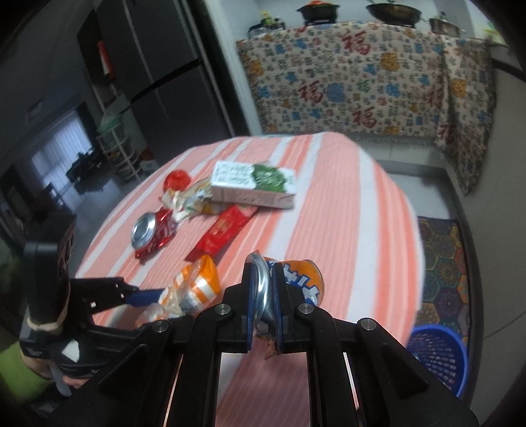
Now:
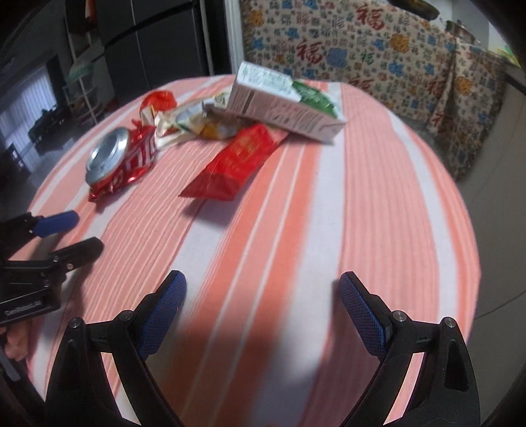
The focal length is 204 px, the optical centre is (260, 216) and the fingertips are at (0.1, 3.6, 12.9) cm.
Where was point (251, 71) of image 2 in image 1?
[222, 169]
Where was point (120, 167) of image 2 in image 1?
[153, 237]
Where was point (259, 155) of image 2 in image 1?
[232, 229]
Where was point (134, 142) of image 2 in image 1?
[160, 223]
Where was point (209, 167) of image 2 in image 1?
[199, 247]
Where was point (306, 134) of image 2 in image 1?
[270, 205]
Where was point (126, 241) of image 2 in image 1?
[158, 284]
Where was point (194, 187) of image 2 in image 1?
[191, 256]
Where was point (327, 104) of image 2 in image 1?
[279, 182]
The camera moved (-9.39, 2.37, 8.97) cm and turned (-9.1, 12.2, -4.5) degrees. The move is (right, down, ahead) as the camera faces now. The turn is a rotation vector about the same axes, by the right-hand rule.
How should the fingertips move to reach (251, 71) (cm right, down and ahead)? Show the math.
Match in image 1: (222, 169)
Lens distortion: large, but it mostly cancels out here
Corrected for the turn = (222, 169) rotated by (9.1, -12.2, 4.5) degrees = (177, 124)
Disparity in x = 177 - 251 = -74 px
Pixels from centre = 177 - 260 = -83 px
Depth = (focal length · move right - pixels from centre · move ahead) / disparity = (204 · (-9.39) - (-83) · 8.97) / (-74) = (-1915.56 - (-744.51)) / (-74) = -1171.05 / (-74) = 15.8 cm
Right of the camera ≈ -0.8 cm
Down from the camera ≈ -13.8 cm
From the fingertips = (right, down, depth) - fingertips = (-0.8, -13.8, 15.8) - (0.1, 3.6, 12.9) = (-0.9, -17.4, 2.9) cm
Is that point where the fingertips would close? no
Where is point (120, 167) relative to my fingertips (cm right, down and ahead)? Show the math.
Match in image 1: (153, 237)
Lens distortion: too large to triangulate
Depth ≈ 14.7 cm
Right of the camera ≈ -12.6 cm
Down from the camera ≈ -4.4 cm
From the fingertips = (right, down, depth) - fingertips = (-12.6, -4.4, 14.7) - (0.1, 3.6, 12.9) = (-12.7, -8.0, 1.8) cm
Is that point where the fingertips would close? no
